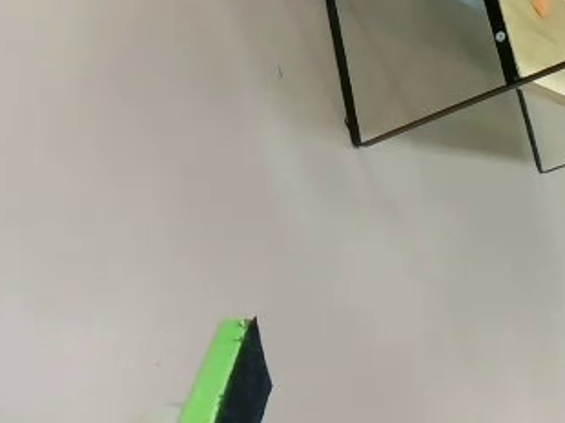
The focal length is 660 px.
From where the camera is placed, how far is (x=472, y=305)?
628 millimetres

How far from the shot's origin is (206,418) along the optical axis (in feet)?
0.374

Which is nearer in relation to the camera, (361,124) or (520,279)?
(361,124)

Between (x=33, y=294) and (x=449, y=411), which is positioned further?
(x=449, y=411)

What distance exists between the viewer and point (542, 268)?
76.3 cm

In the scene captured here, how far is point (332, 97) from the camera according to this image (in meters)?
0.552

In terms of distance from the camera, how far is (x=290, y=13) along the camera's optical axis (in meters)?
0.539

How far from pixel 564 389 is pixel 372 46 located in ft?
1.531

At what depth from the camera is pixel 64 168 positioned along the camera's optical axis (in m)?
0.360

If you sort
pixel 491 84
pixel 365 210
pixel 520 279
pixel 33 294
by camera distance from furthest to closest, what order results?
pixel 491 84, pixel 520 279, pixel 365 210, pixel 33 294

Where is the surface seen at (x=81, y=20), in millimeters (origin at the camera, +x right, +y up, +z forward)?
(-129, 115, 390)

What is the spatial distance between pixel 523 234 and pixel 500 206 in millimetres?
59

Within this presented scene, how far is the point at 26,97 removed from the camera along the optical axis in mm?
352

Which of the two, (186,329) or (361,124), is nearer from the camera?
(186,329)

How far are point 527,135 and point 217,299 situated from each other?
1.914 ft

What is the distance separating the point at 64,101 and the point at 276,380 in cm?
22.0

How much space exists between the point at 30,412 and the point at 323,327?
22.9cm

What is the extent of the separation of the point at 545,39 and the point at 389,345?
0.285 metres

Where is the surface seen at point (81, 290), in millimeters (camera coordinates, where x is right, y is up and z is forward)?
(-110, -44, 349)

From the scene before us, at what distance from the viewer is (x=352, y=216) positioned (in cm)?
53.0

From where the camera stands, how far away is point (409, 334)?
54.4cm

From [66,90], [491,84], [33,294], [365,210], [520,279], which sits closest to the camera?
[33,294]

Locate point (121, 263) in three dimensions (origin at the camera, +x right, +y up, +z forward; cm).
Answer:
(-9.3, -3.0, 37.1)
